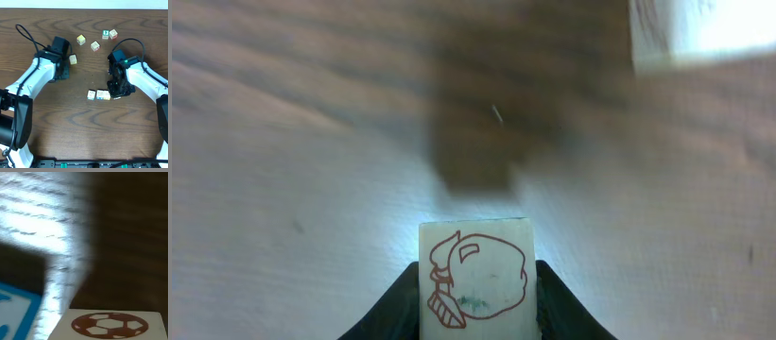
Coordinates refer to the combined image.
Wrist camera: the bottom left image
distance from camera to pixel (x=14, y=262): 3.8 in.
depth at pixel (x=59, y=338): 3.1 in.
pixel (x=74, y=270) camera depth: 3.7 in.
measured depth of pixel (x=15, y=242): 3.7 in.
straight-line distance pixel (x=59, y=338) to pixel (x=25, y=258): 1.1 in.
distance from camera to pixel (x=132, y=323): 3.5 in.
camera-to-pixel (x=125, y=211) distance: 3.3 in.
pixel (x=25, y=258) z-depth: 3.7 in.
